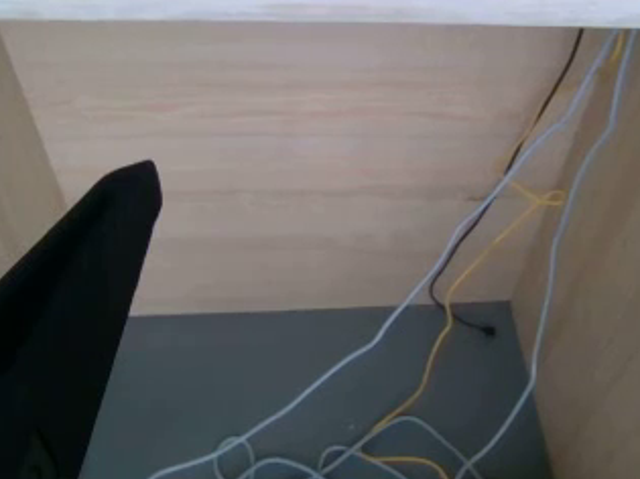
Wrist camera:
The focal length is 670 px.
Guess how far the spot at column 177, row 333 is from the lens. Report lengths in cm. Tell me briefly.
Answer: Maybe 124.4 cm.
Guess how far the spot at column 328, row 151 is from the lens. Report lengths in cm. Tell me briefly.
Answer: Maybe 96.1 cm.
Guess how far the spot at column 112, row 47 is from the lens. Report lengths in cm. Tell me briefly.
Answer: Maybe 82.3 cm.
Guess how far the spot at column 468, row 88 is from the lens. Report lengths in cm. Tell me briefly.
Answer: Maybe 88.0 cm.
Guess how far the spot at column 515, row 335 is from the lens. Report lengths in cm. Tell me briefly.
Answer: Maybe 122.2 cm.
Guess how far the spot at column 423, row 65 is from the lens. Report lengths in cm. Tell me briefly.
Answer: Maybe 85.0 cm.
